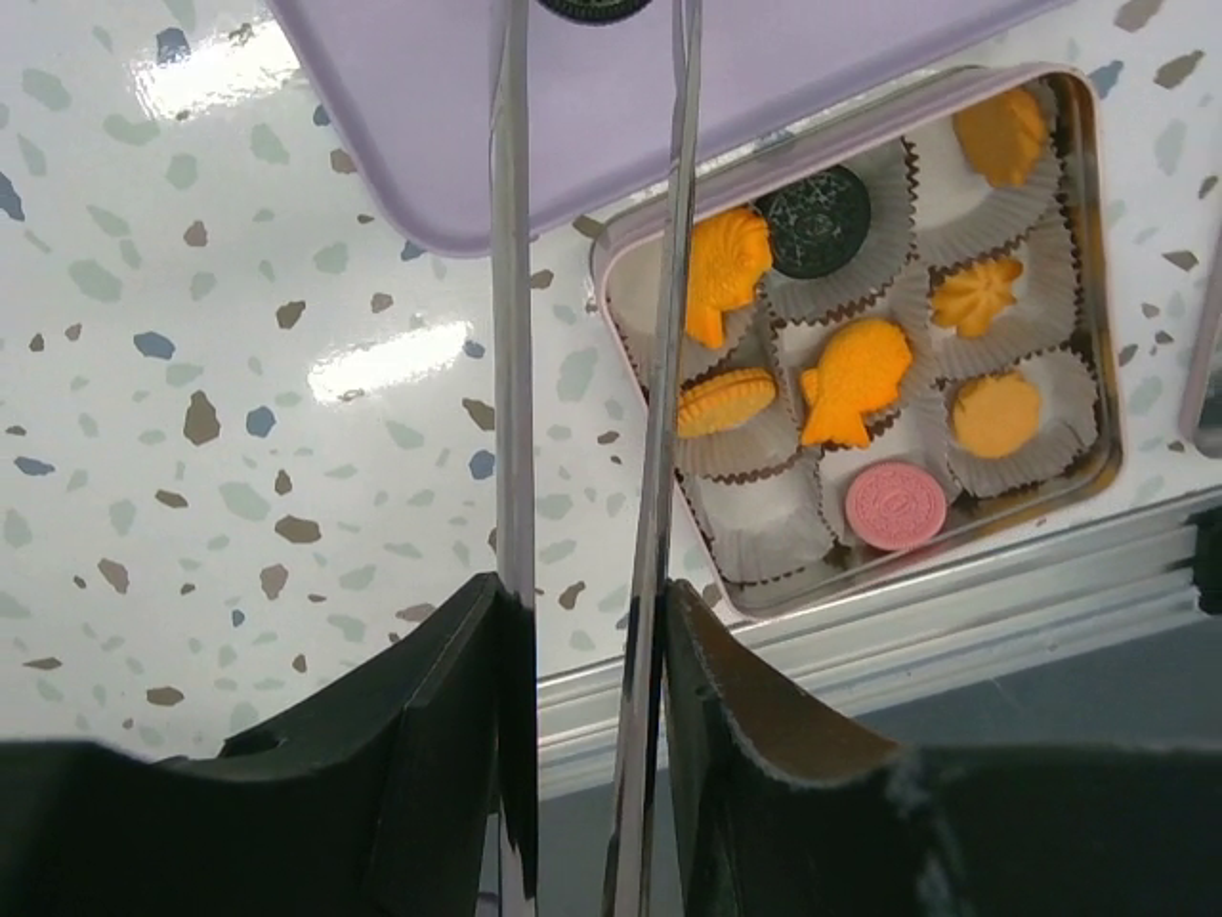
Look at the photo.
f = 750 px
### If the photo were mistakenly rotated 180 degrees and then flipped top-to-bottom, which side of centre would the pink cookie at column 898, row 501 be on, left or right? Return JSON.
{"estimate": "left"}

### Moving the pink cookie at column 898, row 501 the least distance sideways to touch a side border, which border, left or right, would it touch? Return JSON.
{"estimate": "right"}

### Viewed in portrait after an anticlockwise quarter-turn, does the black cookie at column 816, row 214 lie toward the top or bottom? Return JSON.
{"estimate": "top"}

